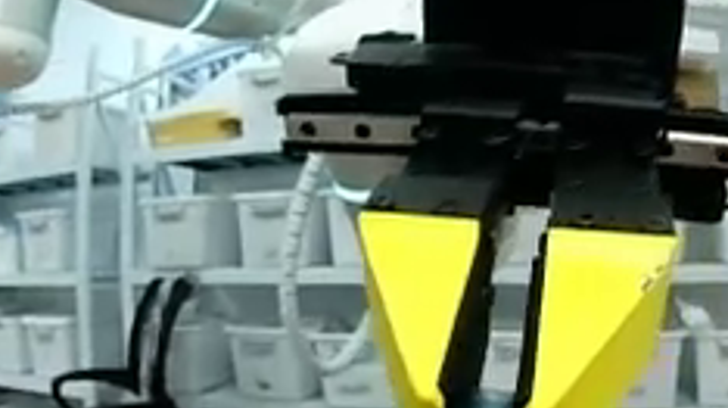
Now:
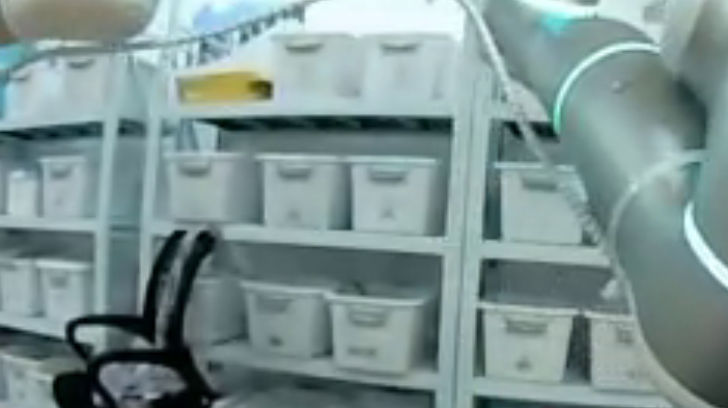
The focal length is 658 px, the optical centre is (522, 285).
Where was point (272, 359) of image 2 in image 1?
[261, 404]
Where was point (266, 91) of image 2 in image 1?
[235, 129]
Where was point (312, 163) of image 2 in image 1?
[287, 200]
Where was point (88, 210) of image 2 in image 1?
[68, 263]
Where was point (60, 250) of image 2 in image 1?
[45, 306]
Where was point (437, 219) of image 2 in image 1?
hidden
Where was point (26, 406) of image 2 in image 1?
out of view
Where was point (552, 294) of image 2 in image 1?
hidden
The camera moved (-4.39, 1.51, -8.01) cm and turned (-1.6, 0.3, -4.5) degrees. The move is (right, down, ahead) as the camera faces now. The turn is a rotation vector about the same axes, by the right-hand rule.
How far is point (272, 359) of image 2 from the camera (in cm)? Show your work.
Match in image 1: (261, 404)
Lens distortion: too large to triangulate
Estimated depth ≈ 205.0 cm
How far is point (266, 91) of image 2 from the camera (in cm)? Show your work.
Match in image 1: (235, 129)
Lens distortion: too large to triangulate
Estimated depth ≈ 207.4 cm
